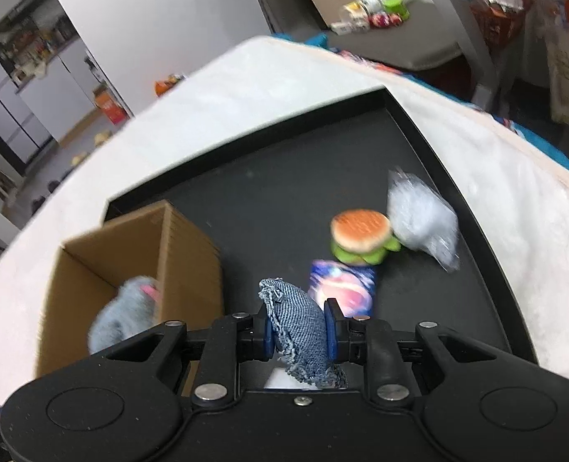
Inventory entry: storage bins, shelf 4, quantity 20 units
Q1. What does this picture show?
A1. A black gripper holds a piece of blue denim-like cloth over a black tray on a white-covered table, with a few small items in the tray and an open brown box beside it.

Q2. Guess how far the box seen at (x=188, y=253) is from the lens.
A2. Roughly 22.0 cm.

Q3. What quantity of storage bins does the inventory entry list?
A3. The entry lists 20 units of storage bins.

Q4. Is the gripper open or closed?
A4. Closed on some cloth

